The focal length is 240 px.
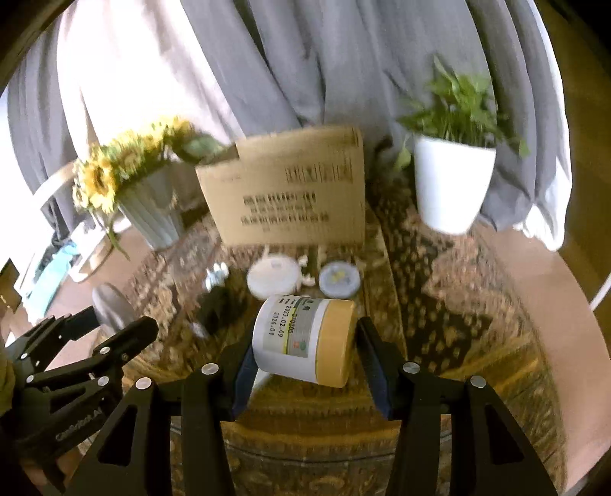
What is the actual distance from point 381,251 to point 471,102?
9.94 inches

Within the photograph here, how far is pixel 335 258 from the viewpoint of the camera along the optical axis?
33.4 centimetres

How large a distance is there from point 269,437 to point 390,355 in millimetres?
166

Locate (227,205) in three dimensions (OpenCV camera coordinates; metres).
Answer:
(-0.123, -0.083, 0.327)

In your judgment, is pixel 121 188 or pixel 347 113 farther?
pixel 347 113

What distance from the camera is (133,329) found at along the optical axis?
4.29 inches

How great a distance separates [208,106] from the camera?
390mm

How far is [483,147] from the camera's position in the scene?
0.799 ft

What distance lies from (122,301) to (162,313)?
0.214m

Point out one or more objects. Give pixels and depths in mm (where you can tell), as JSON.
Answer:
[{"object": "small grey-blue round tin", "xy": [339, 281], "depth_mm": 279}, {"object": "cardboard box", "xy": [286, 191], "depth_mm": 296}, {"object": "yellow lid", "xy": [335, 344], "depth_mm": 85}, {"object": "glass table", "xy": [439, 324]}, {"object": "silver case", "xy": [110, 305], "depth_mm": 111}, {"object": "white round lid", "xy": [273, 276], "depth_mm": 283}]

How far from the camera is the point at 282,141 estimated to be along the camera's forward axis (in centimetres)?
38.3

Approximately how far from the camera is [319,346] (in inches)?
3.32

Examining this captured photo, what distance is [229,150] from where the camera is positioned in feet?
1.235

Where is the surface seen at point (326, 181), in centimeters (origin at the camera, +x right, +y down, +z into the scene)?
(2.0, -10.0, 27.7)

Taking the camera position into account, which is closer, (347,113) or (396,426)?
(396,426)

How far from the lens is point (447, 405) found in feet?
0.188

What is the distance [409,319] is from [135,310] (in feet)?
1.338

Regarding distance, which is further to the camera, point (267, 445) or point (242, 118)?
point (242, 118)
